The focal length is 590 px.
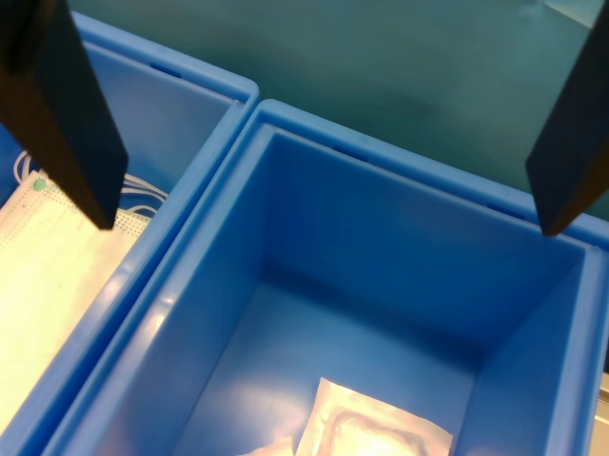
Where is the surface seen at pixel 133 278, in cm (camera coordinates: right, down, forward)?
(-5.9, 1.8, 20.1)

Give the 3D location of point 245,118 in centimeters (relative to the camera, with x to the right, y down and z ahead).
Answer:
(-2.6, -4.5, 24.2)

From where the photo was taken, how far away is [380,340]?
320 millimetres

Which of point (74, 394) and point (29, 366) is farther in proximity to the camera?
point (29, 366)

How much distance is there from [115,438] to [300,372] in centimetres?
12.8

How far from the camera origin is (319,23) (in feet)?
1.28

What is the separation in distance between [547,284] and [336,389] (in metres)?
0.12

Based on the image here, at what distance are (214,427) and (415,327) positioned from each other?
119 millimetres

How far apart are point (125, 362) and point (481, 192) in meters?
0.14

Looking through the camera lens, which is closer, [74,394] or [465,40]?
[74,394]

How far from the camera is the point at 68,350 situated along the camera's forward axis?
0.19 metres

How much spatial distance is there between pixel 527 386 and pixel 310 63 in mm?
269

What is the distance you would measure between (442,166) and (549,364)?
84 millimetres

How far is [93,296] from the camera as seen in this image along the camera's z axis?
0.31m

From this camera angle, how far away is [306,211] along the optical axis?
0.28m

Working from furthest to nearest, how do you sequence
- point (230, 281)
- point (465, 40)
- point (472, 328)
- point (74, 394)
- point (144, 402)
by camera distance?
point (465, 40), point (472, 328), point (230, 281), point (144, 402), point (74, 394)

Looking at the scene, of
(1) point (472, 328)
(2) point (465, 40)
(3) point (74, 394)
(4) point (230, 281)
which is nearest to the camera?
(3) point (74, 394)

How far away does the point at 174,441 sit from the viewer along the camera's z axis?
10.96 inches

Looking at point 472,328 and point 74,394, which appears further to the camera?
point 472,328

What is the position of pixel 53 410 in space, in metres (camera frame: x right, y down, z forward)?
(-0.076, 0.055, 0.177)

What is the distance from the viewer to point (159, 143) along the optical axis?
29.7 centimetres

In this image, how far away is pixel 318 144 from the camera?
0.783 feet

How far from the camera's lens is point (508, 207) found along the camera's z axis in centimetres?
22.7
